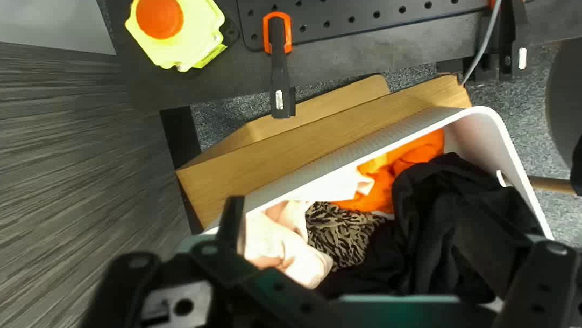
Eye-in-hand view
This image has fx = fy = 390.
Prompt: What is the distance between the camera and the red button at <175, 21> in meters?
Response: I'd say 0.329 m.

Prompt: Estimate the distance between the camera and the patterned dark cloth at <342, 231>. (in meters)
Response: About 0.554 m.

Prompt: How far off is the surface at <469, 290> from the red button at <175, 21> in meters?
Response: I get 0.509 m.

